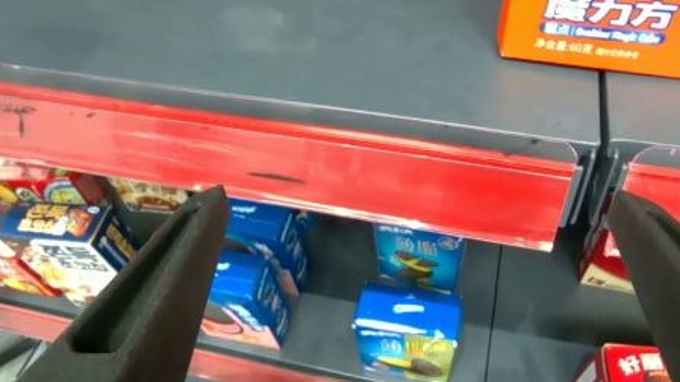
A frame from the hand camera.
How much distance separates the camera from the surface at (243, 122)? 0.228 m.
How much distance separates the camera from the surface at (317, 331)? 0.596 m.
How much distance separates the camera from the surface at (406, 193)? 0.217 m.
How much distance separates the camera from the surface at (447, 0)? 0.260 m.
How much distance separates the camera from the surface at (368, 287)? 0.487 m.
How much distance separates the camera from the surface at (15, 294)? 0.688 m.
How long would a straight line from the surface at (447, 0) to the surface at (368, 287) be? 0.301 m.
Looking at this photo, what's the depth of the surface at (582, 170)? 0.192 m.
